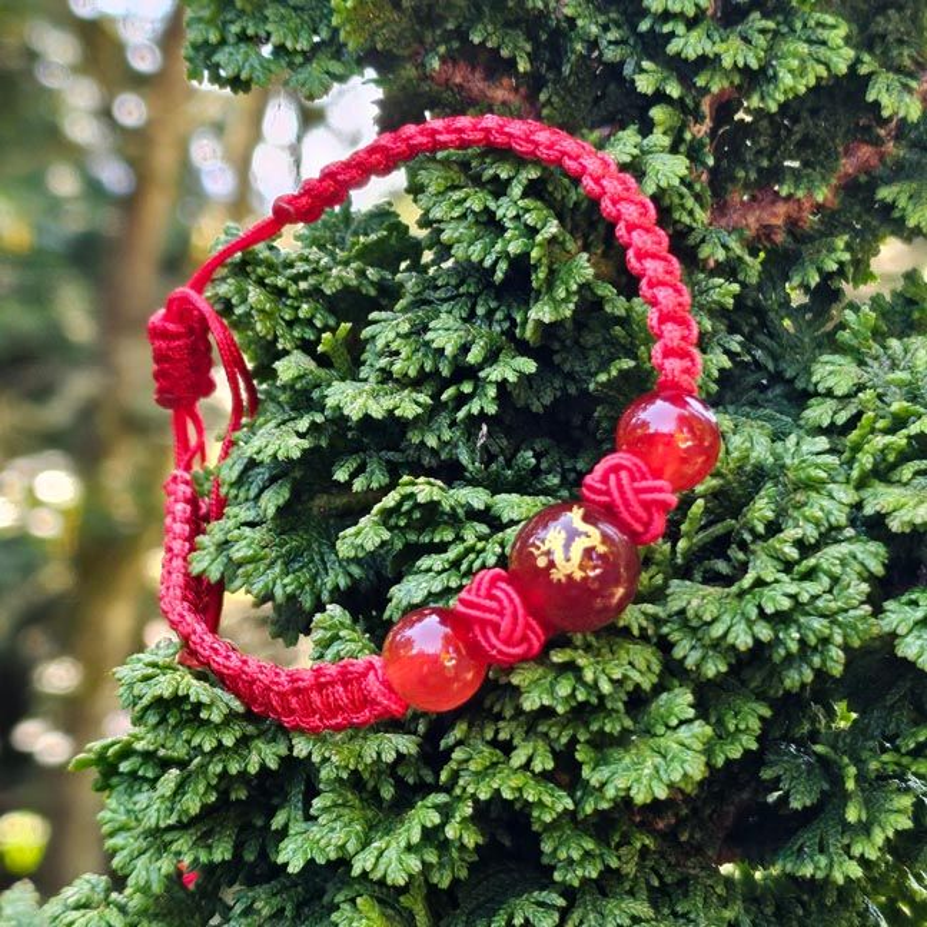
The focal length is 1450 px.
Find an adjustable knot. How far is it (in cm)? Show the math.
Pixel: (180, 352)
Edges: (178, 289), (183, 406)
Size in pixels = √((183 - 178)² + (406 - 289)²) = 117 px
True size ≈ 1.1 cm
Distance = focal length · true size / size in pixels = 1450 · 1.1 / 117 = 13.6 cm
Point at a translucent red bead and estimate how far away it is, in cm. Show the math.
Pixel: (574, 567)
Edges: (531, 520), (617, 614)
Size in pixels = √((617 - 531)² + (614 - 520)²) = 127 px
True size ≈ 1.0 cm
Distance = focal length · true size / size in pixels = 1450 · 1.0 / 127 = 11.4 cm
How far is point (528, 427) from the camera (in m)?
0.13
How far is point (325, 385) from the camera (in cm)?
12.7
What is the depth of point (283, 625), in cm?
13.3
